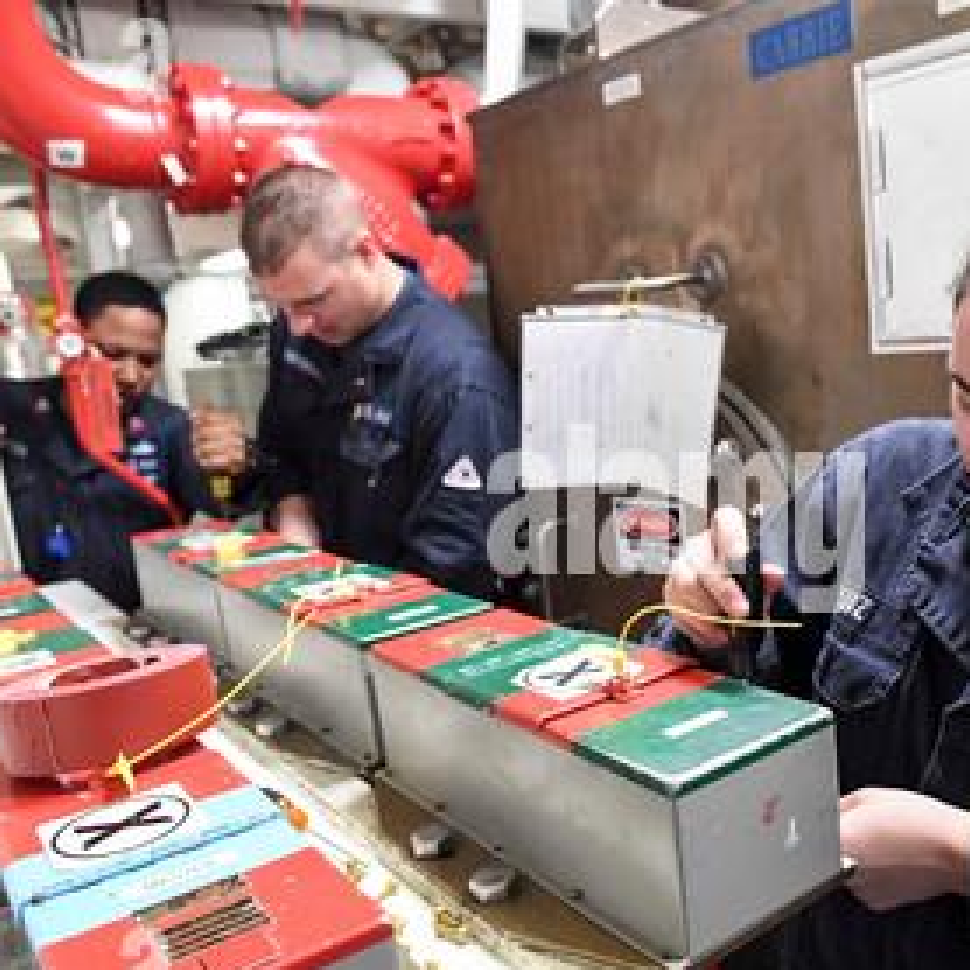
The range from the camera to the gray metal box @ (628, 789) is 76.5 cm.
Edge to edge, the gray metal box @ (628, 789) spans 14.9 cm.
